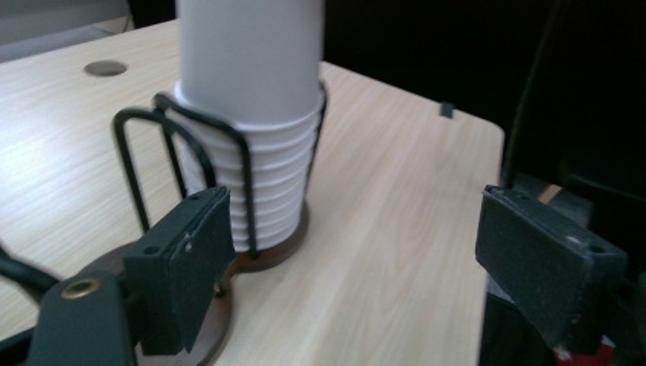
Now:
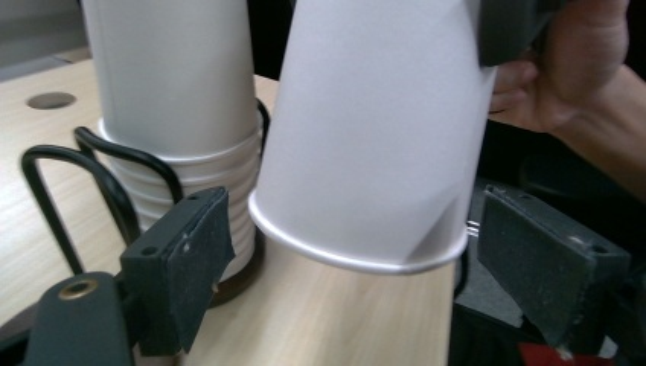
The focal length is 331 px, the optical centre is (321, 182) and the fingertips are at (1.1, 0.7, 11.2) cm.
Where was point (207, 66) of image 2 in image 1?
[287, 41]
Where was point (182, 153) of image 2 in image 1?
[254, 121]
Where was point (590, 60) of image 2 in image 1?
out of view
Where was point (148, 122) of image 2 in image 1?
[228, 90]
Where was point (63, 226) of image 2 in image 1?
[137, 179]
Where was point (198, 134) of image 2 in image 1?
[270, 104]
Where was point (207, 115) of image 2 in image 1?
[281, 87]
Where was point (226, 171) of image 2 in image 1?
[290, 142]
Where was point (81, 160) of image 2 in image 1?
[168, 125]
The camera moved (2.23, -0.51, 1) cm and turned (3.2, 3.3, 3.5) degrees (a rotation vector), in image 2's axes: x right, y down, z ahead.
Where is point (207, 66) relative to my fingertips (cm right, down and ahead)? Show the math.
Match in image 1: (287, 41)
Lens distortion: small
Without the rotation = (287, 41) rotated by (-3.2, -3.3, -3.5) degrees = (261, 64)
Disparity in x = 261 - 207 = 54 px
Pixels from centre = 261 - 321 = -60 px
Depth = (focal length × move right - pixels from centre × move ahead) / disparity = (331 × 2.23 - (-60) × 1) / 54 = (738.13 - (-60)) / 54 = 798.13 / 54 = 14.8 cm
Right of the camera = (x - centre x) × depth / focal length = (207 - 321) × 14.8 / 331 = -5.1 cm
Down from the camera = (y - centre y) × depth / focal length = (66 - 182) × 14.8 / 331 = -5.2 cm
From the fingertips = (right, down, depth) - fingertips = (-5.1, -5.2, 14.8) - (1.1, 0.7, 11.2) = (-6.2, -5.9, 3.6) cm
Between the fingers? no
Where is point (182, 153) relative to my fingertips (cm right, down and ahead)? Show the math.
Match in image 1: (254, 121)
Lens distortion: small
Without the rotation = (254, 121) rotated by (-3.2, -3.3, -3.5) degrees = (231, 144)
Disparity in x = 231 - 182 = 49 px
Pixels from centre = 231 - 321 = -90 px
Depth = (focal length × move right - pixels from centre × move ahead) / disparity = (331 × 2.23 - (-90) × 1) / 49 = (738.13 - (-90)) / 49 = 828.13 / 49 = 16.9 cm
Right of the camera = (x - centre x) × depth / focal length = (182 - 321) × 16.9 / 331 = -7.1 cm
Down from the camera = (y - centre y) × depth / focal length = (153 - 182) × 16.9 / 331 = -1.5 cm
From the fingertips = (right, down, depth) - fingertips = (-7.1, -1.5, 16.9) - (1.1, 0.7, 11.2) = (-8.2, -2.2, 5.7) cm
Between the fingers? no
